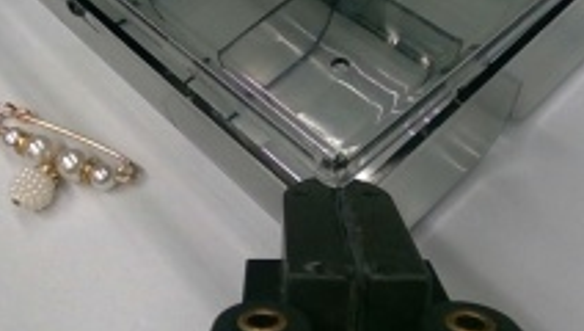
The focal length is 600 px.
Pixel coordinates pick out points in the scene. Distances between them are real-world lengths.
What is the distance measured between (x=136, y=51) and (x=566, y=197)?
0.111 m

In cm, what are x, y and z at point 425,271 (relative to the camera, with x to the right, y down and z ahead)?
(1.6, 1.3, 7.3)

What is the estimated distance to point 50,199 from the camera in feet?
0.544

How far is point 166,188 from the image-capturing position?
166mm

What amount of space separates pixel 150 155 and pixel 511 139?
0.327 ft

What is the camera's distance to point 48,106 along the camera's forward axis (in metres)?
0.187

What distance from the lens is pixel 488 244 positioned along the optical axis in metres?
0.147

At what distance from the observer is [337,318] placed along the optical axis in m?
0.074

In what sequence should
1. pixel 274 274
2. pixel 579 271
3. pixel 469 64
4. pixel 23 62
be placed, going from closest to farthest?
pixel 274 274 → pixel 469 64 → pixel 579 271 → pixel 23 62

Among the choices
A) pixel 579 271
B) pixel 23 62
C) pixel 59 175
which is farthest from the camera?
pixel 23 62

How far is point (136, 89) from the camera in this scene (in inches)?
7.13

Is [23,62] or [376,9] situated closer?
[376,9]

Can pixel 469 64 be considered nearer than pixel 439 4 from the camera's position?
Yes

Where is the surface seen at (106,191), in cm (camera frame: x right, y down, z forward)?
(-5.3, 0.7, 16.8)

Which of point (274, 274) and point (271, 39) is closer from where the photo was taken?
point (274, 274)

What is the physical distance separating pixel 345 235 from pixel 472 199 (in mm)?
82

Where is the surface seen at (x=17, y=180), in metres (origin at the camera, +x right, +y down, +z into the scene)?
(-0.076, 0.004, 0.163)

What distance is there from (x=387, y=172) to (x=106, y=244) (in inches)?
3.55

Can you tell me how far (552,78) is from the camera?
157 mm

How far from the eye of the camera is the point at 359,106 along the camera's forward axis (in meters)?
0.171

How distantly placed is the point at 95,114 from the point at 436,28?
106mm

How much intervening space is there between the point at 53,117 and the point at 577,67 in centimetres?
15.5

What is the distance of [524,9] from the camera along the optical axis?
0.412 ft
